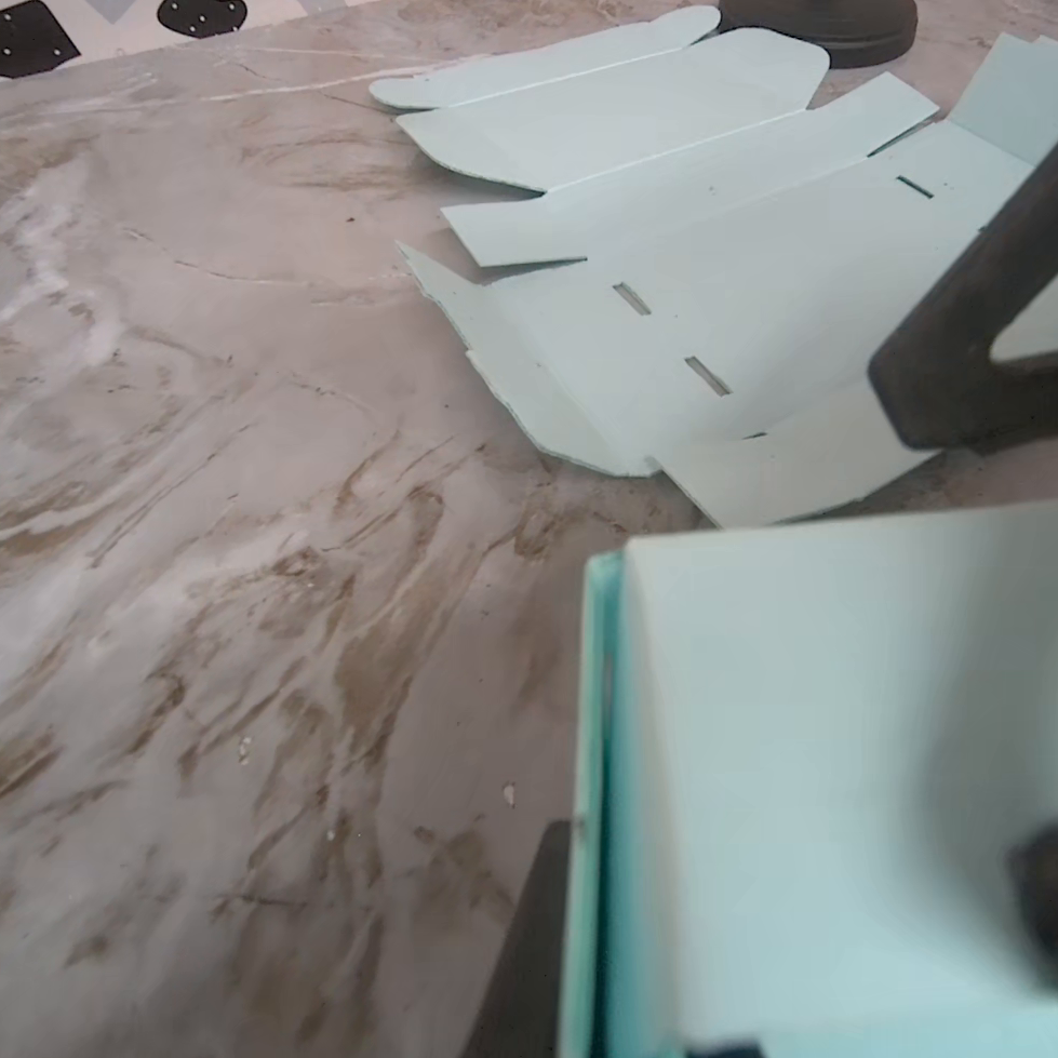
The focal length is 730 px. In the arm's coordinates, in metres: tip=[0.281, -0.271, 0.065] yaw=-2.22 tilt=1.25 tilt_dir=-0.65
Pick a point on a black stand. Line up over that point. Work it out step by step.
Black stand: pixel (827, 2)
Going straight down, the gripper lands at: (595, 979)
Gap right in the image ≈ 0.127 m
Gap up in the image ≈ 0.422 m
Image right, in the arm's axes = (cos(yaw), sin(yaw)) = (cos(-2.22), sin(-2.22)) = (-0.605, -0.797)
Image up, in the arm's axes = (-sin(yaw), cos(yaw)) = (0.797, -0.605)
Move = gap right × image right + gap up × image up = 0.127 × (-0.605, -0.797) + 0.422 × (0.797, -0.605) = (0.259, -0.357) m
Target = tip + move = (0.281, -0.271) + (0.259, -0.357) = (0.540, -0.628) m
Distance to move = √(0.259² + (-0.357)²) = 0.441 m
Lined up already (within 0.02 m)? 0.441 ≥ 0.02, so no
